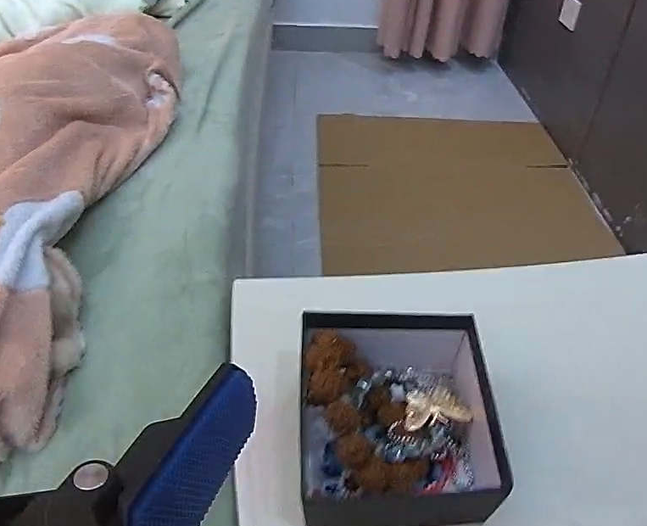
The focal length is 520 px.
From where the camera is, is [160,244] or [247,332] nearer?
[247,332]

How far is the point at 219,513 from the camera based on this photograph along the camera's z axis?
0.279 metres

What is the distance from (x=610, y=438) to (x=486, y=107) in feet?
4.527

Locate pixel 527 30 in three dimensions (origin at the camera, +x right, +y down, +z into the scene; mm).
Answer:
(633, -754, 1472)

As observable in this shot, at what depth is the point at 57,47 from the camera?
487 mm

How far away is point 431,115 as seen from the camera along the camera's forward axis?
1445 mm

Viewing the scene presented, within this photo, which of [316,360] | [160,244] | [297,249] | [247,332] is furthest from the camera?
[297,249]

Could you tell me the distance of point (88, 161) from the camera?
0.450 metres

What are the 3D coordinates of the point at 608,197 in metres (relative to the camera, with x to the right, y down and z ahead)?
(0.674, -0.154, 1.105)

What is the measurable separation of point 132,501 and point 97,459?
0.859 feet

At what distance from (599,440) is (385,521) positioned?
15.9 centimetres

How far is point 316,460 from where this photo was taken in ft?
0.915

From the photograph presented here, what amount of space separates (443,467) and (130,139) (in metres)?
0.423

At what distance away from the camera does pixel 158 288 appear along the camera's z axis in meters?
0.395

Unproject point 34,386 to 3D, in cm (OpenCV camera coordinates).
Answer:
(-19.0, 7.9, 29.2)

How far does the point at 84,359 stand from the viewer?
13.50 inches

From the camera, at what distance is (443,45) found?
5.166ft

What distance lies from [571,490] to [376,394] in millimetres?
137

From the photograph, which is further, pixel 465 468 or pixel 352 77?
pixel 352 77

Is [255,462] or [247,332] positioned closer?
[255,462]

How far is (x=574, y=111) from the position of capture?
1.238m

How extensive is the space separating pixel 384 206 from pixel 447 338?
849 millimetres

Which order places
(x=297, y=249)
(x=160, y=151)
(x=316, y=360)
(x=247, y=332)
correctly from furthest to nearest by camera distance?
(x=297, y=249)
(x=160, y=151)
(x=247, y=332)
(x=316, y=360)
